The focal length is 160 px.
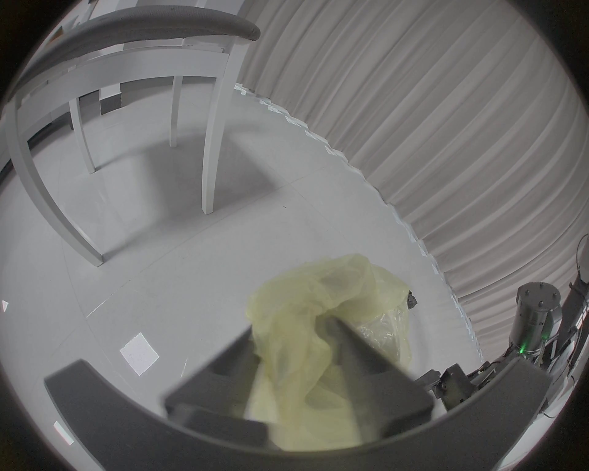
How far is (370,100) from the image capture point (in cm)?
77.7

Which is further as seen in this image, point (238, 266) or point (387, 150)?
point (387, 150)

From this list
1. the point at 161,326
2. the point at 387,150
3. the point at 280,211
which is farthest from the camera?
the point at 387,150

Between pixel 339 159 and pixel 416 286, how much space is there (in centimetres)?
102.0

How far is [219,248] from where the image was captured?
402 mm

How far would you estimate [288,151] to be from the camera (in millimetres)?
830

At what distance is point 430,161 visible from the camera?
29.51 inches

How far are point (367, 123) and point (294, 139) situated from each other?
21.01 inches

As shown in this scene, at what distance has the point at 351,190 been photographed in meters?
0.919

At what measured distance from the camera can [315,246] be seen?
1.844 feet

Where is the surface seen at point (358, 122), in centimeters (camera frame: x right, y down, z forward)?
(45.4, -79.9, 91.8)

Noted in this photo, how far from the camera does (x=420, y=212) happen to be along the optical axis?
97.0 centimetres

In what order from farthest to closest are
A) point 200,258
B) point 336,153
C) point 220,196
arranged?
point 336,153, point 220,196, point 200,258

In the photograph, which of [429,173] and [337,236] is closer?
[337,236]

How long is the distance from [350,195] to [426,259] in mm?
853

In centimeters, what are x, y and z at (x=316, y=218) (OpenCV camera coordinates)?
(9.2, -7.1, 63.8)

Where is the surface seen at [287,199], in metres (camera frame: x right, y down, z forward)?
(-0.026, -0.146, 0.620)

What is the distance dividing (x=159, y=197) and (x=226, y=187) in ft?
0.727

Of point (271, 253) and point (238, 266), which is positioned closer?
point (238, 266)

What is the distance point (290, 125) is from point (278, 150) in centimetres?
49.7

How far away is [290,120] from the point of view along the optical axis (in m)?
1.127

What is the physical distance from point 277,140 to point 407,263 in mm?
1075

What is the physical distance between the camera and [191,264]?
1.139 ft
